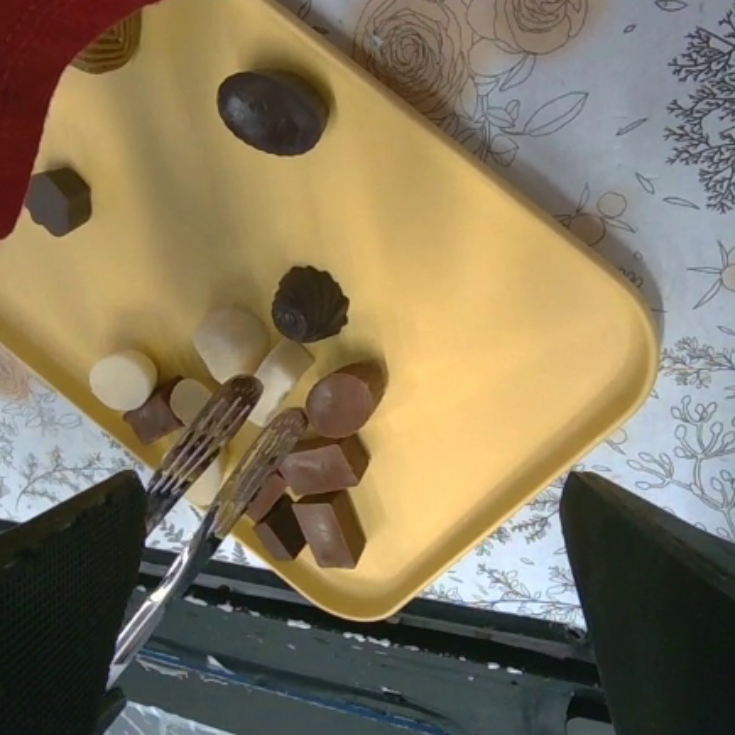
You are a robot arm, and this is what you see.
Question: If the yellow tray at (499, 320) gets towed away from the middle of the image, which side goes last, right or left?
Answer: Left

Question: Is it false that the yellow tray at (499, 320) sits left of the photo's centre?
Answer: Yes

